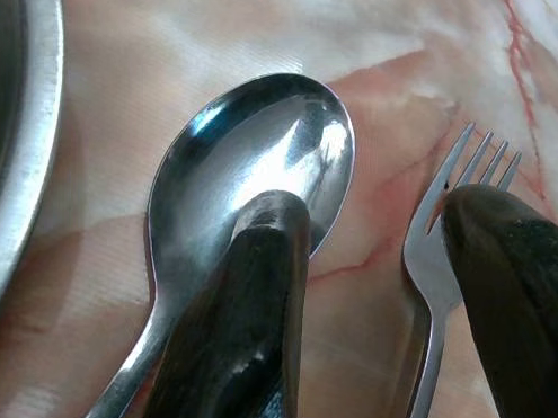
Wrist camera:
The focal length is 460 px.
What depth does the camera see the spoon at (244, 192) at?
Around 11.5 cm.
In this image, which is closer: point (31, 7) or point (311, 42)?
Going with point (31, 7).
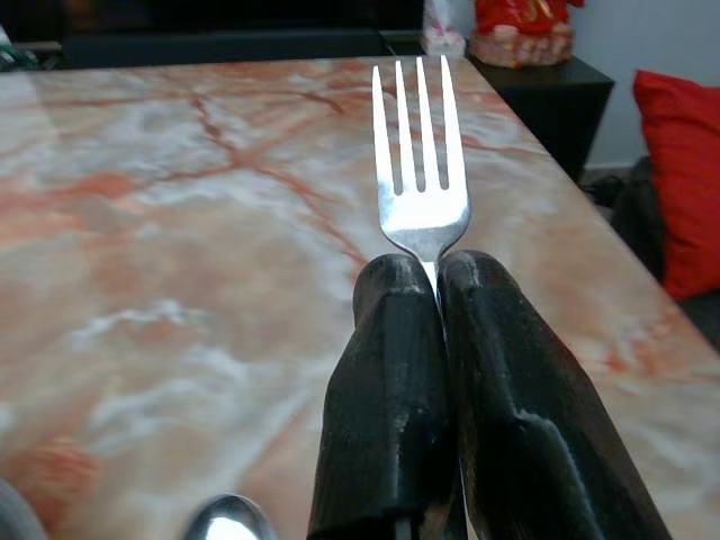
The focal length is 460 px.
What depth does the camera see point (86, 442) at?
Around 22.1 cm.
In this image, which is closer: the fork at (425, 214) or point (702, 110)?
Going with the fork at (425, 214).
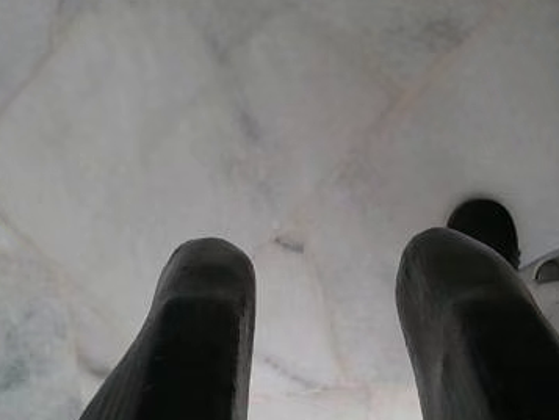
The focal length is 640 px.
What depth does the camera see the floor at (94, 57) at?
Around 69.2 cm.
